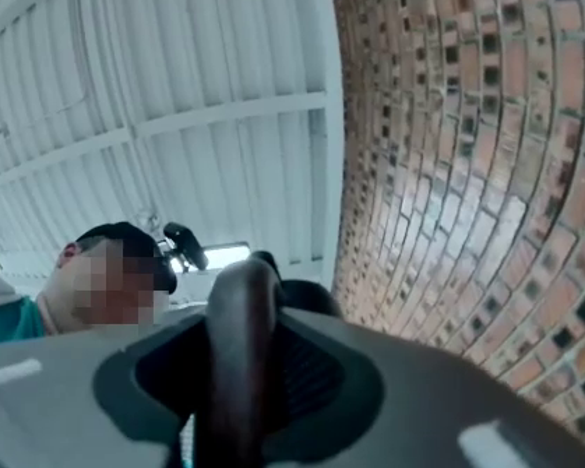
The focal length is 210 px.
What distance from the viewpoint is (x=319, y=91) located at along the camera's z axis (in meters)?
1.322

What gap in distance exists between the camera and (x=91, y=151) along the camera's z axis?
108.1 cm

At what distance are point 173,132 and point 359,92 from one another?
4.163 feet

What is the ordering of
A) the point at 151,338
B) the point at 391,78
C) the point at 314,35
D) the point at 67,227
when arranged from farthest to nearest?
the point at 67,227 > the point at 314,35 > the point at 391,78 > the point at 151,338

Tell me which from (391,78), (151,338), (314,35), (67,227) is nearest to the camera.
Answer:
(151,338)

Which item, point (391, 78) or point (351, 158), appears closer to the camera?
point (391, 78)

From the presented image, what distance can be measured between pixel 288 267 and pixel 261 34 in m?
2.065

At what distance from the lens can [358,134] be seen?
3.152ft

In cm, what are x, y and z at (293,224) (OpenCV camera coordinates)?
(1.5, -8.9, 194.9)

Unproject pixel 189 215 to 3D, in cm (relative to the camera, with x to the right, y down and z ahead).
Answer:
(-89.6, -14.7, 168.3)

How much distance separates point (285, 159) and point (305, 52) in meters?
0.801

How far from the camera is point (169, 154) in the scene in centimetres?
135.1

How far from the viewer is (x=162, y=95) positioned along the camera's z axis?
43.22 inches

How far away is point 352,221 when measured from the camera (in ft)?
4.061

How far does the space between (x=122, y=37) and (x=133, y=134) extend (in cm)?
75.6

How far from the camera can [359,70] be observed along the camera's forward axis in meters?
0.769

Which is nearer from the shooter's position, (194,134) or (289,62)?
(289,62)

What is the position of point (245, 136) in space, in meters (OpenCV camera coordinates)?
(-0.330, -0.718, 1.409)

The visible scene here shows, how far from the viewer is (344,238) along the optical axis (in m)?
1.413

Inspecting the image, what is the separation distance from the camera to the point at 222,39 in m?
0.991

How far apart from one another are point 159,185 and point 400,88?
170.7cm

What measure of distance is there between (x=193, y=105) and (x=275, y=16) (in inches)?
33.81

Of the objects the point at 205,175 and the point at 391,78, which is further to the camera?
the point at 205,175
